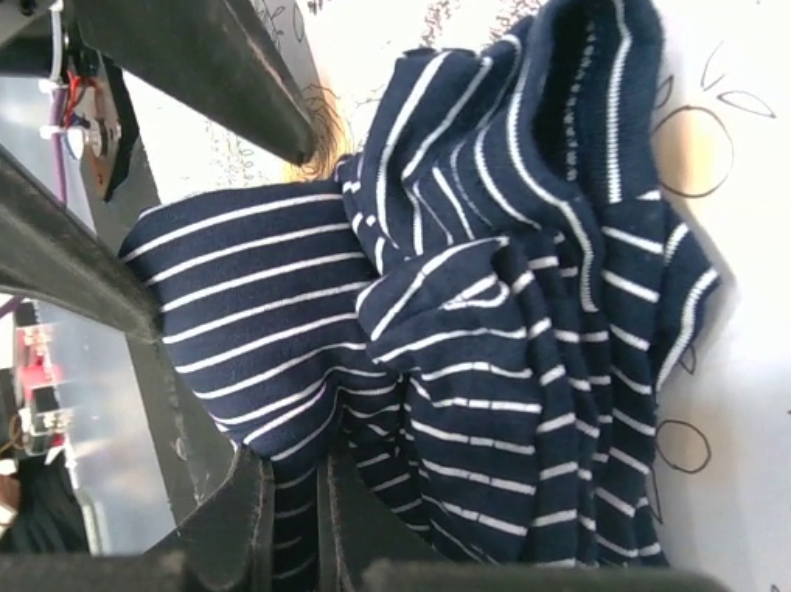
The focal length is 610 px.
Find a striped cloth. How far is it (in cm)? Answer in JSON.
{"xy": [471, 306], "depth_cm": 9.3}
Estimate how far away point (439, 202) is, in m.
0.100
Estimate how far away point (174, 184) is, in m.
0.254
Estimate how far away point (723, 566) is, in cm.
9.1
